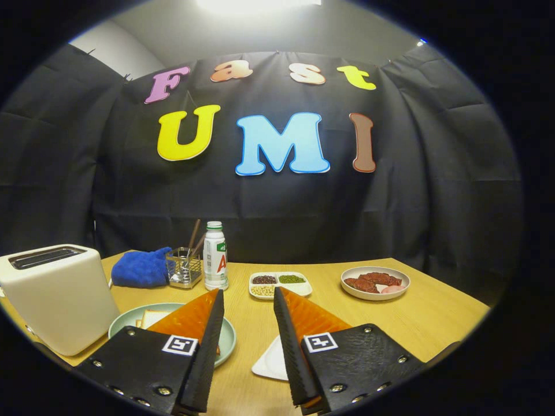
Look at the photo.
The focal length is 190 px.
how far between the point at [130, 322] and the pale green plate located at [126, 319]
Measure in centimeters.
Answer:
0.9
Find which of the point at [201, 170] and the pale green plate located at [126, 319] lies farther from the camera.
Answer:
point at [201, 170]
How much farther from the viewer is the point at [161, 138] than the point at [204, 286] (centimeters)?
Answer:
23.8
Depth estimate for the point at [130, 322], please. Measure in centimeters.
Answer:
19.0
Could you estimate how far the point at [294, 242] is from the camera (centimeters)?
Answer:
69.0
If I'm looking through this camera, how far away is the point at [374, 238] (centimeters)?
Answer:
70.1
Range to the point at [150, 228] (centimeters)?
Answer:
67.6
